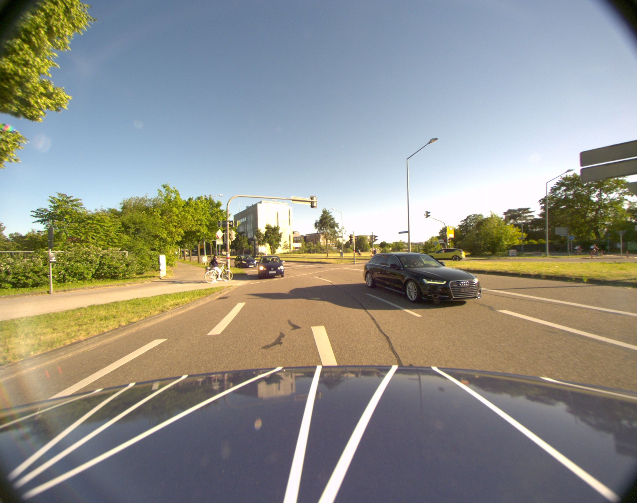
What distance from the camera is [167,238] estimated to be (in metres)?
22.3

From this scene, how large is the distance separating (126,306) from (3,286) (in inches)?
368

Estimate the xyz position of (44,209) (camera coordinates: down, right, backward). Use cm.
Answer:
(-295, -1833, -1487)

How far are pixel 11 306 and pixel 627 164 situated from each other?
860 inches

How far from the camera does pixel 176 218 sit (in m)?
21.6

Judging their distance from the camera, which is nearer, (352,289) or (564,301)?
(564,301)

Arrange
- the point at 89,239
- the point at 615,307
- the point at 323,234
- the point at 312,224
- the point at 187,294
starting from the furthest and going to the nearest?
the point at 323,234
the point at 312,224
the point at 89,239
the point at 187,294
the point at 615,307

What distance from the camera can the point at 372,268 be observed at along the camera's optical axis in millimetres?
8839

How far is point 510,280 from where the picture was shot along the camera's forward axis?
401 inches

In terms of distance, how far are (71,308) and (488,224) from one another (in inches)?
1868

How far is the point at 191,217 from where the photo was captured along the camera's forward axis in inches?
969

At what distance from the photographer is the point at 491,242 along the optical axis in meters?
37.9

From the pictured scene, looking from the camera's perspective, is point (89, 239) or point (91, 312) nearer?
point (91, 312)

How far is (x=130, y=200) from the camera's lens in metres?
22.9

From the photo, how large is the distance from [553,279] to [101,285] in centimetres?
2183

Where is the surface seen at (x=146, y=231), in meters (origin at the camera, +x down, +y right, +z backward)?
(-1.87, -14.42, -18.63)

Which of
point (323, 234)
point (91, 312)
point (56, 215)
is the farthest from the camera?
point (323, 234)

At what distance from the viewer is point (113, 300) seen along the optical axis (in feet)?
28.0

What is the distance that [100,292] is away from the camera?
409 inches

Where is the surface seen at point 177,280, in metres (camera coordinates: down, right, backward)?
(1.71, -9.30, -14.62)

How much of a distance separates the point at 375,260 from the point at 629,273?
34.9 ft

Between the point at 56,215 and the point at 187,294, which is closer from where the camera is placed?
the point at 187,294

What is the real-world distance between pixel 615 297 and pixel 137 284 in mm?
19343
